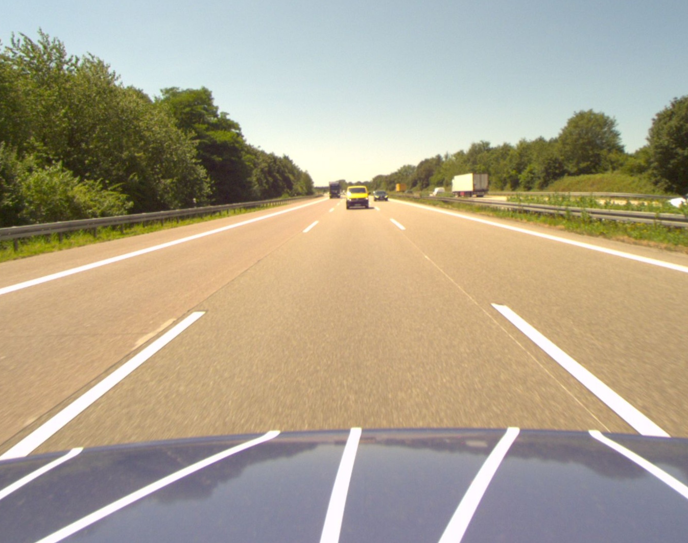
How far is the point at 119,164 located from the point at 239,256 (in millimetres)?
21030

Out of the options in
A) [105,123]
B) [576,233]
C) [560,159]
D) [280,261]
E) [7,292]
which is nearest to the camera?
[7,292]

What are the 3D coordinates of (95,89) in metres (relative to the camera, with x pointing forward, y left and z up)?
(28.53, 15.83, 11.61)

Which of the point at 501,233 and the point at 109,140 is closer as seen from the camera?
the point at 501,233

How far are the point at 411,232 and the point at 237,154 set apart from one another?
35980mm

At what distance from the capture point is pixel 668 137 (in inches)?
2019

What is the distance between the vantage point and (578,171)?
229 feet

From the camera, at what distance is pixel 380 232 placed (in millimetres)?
17833

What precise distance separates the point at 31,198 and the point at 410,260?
18234 millimetres

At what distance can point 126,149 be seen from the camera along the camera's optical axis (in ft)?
94.9

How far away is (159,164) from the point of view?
34118 mm

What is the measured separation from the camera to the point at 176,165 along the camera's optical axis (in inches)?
1345

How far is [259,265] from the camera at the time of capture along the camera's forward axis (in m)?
10.6

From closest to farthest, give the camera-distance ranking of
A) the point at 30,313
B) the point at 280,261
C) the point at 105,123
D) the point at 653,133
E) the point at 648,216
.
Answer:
the point at 30,313 → the point at 280,261 → the point at 648,216 → the point at 105,123 → the point at 653,133

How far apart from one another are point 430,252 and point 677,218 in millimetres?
6299

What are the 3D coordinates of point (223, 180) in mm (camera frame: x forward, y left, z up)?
(49269, 12820, 9904)

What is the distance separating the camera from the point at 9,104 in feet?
79.7

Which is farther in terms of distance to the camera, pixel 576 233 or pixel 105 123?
pixel 105 123

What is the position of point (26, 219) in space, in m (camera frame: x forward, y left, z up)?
(19.87, 13.34, 2.30)

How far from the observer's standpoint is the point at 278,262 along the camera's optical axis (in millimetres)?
10901

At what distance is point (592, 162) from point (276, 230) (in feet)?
213

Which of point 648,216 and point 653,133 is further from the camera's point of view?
point 653,133

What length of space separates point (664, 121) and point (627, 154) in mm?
10057
